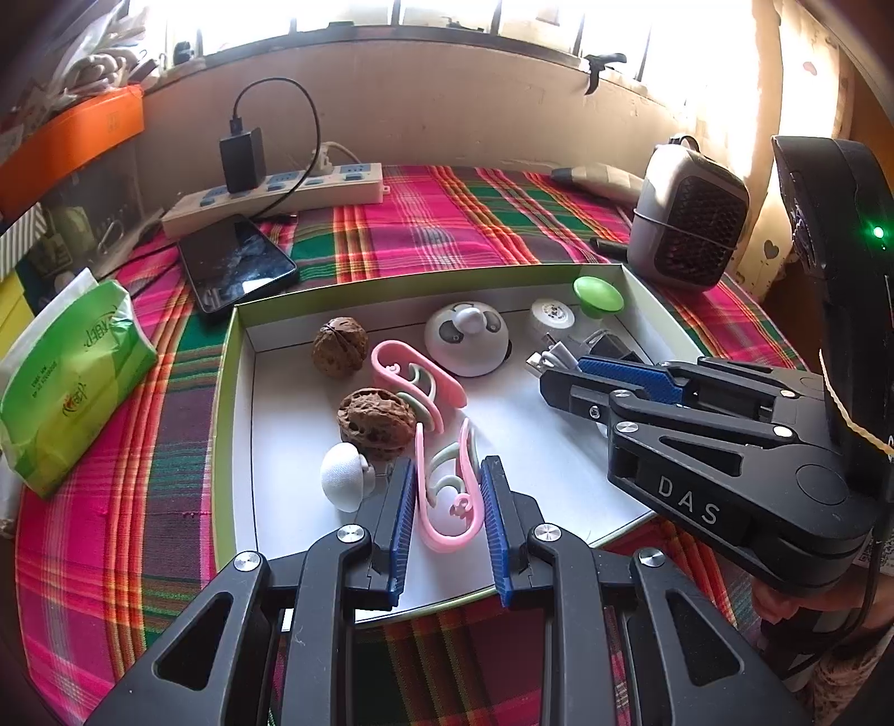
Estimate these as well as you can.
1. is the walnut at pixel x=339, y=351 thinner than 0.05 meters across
yep
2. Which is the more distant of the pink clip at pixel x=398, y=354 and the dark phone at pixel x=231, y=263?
That would be the dark phone.
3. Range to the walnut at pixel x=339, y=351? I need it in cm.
Estimated at 14.7 centimeters.
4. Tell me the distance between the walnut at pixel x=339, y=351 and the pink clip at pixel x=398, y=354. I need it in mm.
About 27 millimeters.
